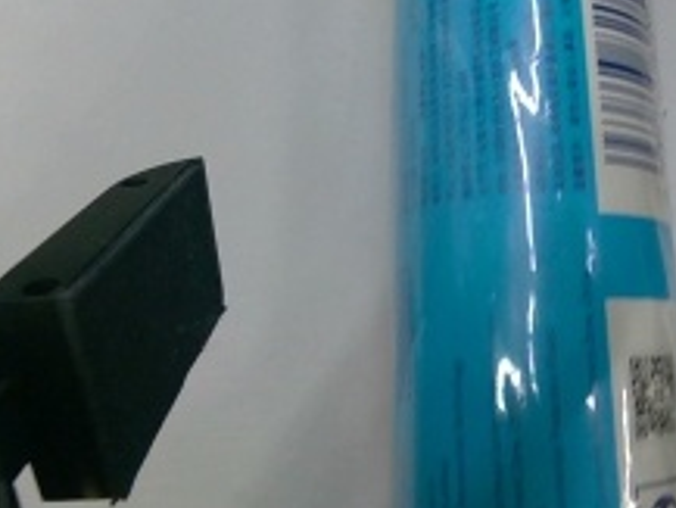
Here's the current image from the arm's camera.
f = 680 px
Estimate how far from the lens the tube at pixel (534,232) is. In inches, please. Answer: Somewhere near 4.6 in.
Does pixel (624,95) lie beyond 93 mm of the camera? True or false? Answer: True.
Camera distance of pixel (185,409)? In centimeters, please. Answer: Around 17.9 cm.
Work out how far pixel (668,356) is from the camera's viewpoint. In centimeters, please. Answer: About 11.8 cm.
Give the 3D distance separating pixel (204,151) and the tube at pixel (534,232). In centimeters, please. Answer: Around 10.4 cm.
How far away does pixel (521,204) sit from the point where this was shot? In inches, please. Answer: Depth: 4.7 in.
